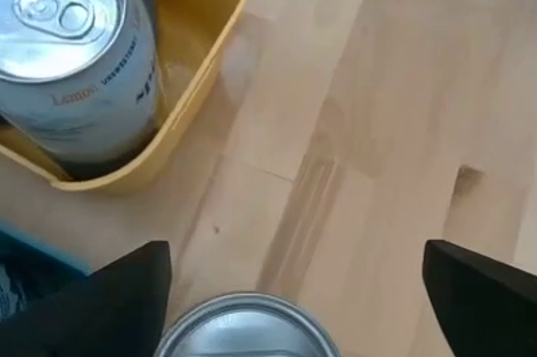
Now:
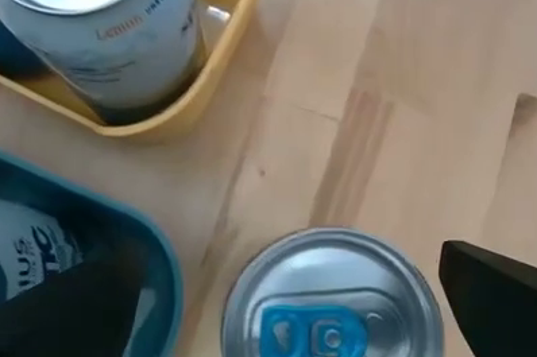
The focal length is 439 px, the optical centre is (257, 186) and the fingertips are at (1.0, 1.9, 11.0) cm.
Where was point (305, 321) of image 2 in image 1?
out of view
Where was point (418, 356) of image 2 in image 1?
out of view
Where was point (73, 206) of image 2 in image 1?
[24, 256]
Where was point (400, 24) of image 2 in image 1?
[352, 93]
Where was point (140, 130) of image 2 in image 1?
[95, 186]
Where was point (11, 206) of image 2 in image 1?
out of view
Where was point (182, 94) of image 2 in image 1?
[139, 154]
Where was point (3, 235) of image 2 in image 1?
out of view
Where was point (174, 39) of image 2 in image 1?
[130, 106]
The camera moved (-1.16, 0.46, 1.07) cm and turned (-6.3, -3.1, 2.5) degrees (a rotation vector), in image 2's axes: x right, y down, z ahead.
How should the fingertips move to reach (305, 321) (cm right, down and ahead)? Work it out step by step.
Match in image 1: out of view, so can't triangulate
Depth: about 10.5 cm
Right of the camera = (x - centre x) * depth / focal length = (305 - 257) * 10.5 / 439 = 1.1 cm
Down from the camera = (y - centre y) * depth / focal length = (321 - 186) * 10.5 / 439 = 3.2 cm
From the fingertips = (right, down, depth) - fingertips = (1.1, 3.2, 10.5) - (1.0, 1.9, 11.0) = (0.1, 1.3, -0.5) cm
Between the fingers? maybe
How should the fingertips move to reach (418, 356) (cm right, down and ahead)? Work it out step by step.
Match in image 1: out of view, so can't triangulate
Depth: about 10.4 cm
Right of the camera = (x - centre x) * depth / focal length = (418 - 257) * 10.4 / 439 = 3.8 cm
Down from the camera = (y - centre y) * depth / focal length = (356 - 186) * 10.4 / 439 = 4.0 cm
From the fingertips = (right, down, depth) - fingertips = (3.8, 4.0, 10.4) - (1.0, 1.9, 11.0) = (2.8, 2.1, -0.6) cm
Between the fingers? no
